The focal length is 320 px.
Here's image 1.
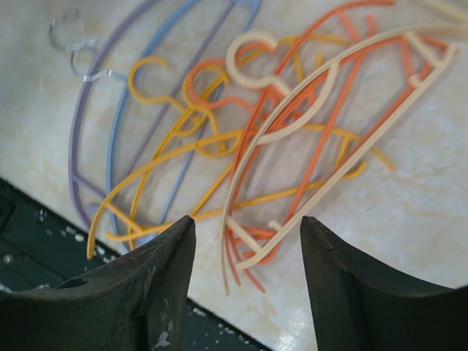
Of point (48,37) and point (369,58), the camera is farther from point (48,37).
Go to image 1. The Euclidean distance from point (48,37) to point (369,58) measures 0.433 m.
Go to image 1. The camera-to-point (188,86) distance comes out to 0.384 m.
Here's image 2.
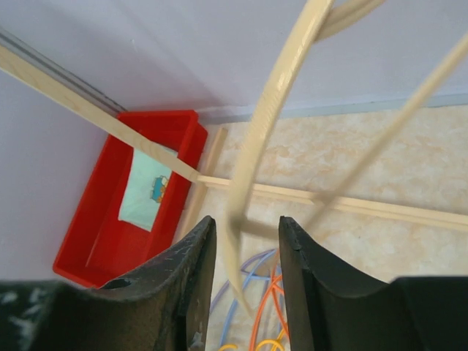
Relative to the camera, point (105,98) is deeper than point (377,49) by 0.391 m.
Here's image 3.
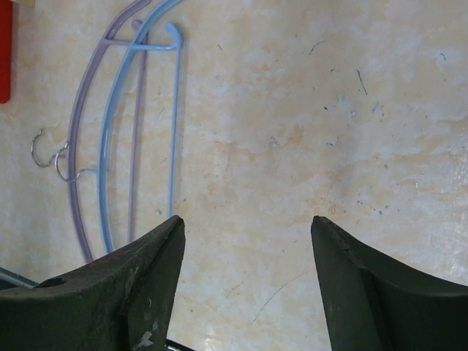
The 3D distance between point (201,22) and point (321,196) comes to 0.225 m.
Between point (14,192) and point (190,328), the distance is 0.363 m.
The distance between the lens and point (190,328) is 0.393 m.
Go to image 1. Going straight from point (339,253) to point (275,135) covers 0.272 m.
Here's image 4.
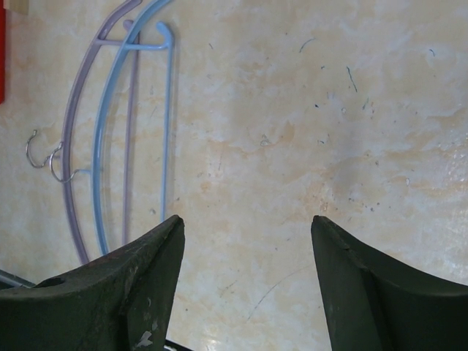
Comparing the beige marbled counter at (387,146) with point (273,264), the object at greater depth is point (273,264).
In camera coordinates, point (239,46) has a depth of 0.324 m.
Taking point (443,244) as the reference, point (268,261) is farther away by 0.077 m.
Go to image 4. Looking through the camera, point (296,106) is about 0.304 m away.
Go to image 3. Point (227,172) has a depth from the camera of 0.349 m.
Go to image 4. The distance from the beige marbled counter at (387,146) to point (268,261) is 0.166 m.
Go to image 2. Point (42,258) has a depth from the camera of 0.774 m.
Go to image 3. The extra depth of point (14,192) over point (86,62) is 0.099 m.
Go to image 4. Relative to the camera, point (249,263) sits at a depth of 0.344 m.
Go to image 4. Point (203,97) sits 0.349 m from the camera.
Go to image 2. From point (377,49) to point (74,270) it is 0.798 m.
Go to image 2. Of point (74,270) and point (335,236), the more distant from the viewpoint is point (74,270).
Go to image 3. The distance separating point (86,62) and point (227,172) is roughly 0.248 m.
